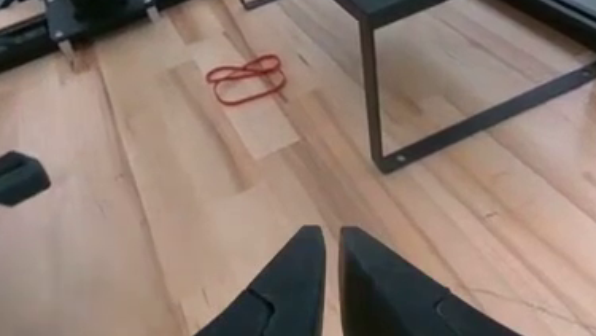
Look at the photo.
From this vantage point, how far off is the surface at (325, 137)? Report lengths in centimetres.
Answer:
It's about 41.4 centimetres away.
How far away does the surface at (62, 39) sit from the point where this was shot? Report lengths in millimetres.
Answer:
It's about 567 millimetres away.
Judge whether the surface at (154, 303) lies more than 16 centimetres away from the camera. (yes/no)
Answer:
Yes.
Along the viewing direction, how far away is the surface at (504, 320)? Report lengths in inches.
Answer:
Somewhere near 11.3 inches.
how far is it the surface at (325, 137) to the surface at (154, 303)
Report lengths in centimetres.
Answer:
roughly 17.9 centimetres
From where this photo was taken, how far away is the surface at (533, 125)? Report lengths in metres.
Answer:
0.386 metres, roughly.
